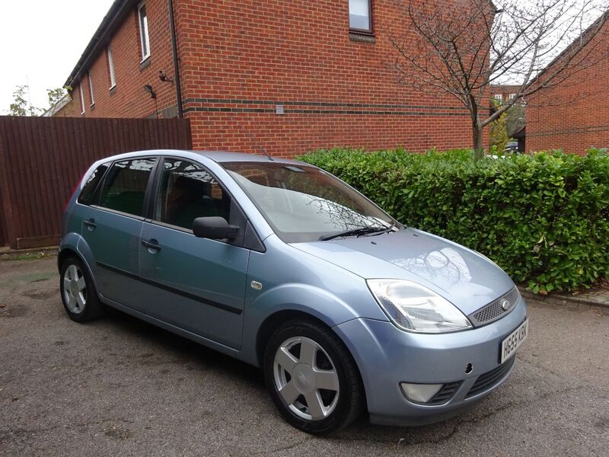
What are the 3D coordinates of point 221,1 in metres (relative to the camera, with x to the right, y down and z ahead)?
(-1.46, -3.97, 8.28)

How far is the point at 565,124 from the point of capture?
21.6m

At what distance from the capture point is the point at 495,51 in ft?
19.1

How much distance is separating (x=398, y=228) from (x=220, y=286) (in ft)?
4.81

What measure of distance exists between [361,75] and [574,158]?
6.03 metres

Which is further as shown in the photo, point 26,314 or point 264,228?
point 26,314

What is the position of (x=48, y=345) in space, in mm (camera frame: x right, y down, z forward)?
(-2162, 986, 4000)

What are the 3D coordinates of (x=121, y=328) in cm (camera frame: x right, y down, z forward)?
(-169, 92, 438)

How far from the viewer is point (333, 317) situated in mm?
2449

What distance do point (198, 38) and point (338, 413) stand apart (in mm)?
7355

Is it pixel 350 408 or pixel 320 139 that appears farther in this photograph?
pixel 320 139

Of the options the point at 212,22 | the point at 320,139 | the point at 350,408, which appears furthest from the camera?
the point at 320,139

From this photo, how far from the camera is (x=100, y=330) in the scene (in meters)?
4.32

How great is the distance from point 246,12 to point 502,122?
40.3 feet

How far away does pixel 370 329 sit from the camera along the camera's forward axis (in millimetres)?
2369

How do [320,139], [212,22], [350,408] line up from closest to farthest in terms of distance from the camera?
[350,408], [212,22], [320,139]

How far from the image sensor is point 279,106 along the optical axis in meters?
9.16

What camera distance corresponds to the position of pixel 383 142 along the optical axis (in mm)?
10617

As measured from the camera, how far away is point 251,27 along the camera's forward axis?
864cm

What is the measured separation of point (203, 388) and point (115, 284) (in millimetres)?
1291

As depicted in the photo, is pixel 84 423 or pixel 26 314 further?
pixel 26 314

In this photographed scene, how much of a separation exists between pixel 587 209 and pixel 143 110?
9.15 m

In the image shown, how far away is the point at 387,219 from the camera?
150 inches
